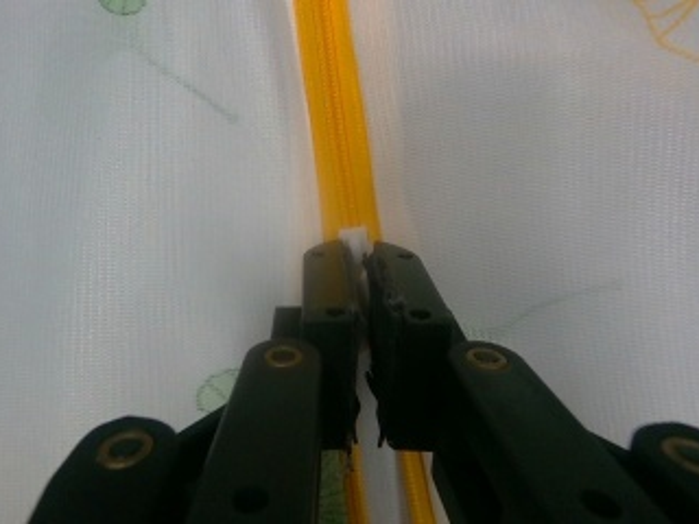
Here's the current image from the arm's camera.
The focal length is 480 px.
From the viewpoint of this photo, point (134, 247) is 11 centimeters away.
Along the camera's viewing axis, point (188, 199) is 11 centimeters out.
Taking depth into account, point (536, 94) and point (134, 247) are 11 centimeters apart.
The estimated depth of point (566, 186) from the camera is 13 centimeters.
